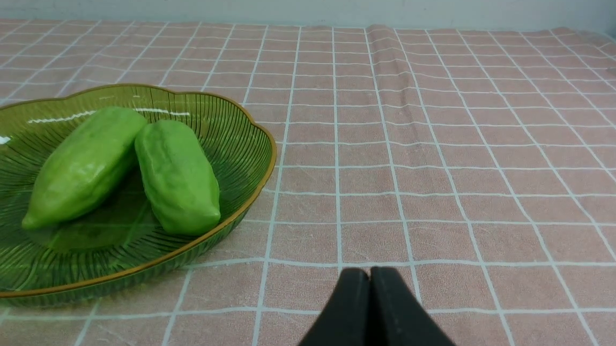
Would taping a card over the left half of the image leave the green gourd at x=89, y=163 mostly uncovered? No
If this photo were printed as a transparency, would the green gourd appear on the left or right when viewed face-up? Left
